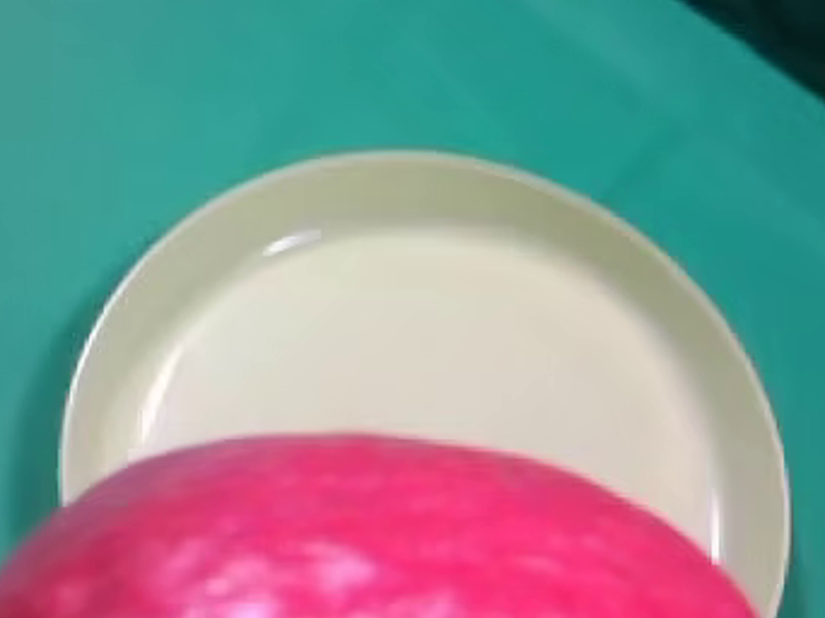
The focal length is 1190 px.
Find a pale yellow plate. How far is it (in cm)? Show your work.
Location: (425, 295)
Edge pixels: (110, 300), (772, 421)
Size in pixels = √((772 − 110)² + (421 − 300)²) = 673 px
Physical size ≈ 17.6 cm
Depth = focal length × physical size ÷ size in pixels = 1190 × 17.6 ÷ 673 = 31.1 cm
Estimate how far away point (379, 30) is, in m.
0.399
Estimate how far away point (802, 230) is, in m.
0.372
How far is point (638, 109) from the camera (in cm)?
39.2
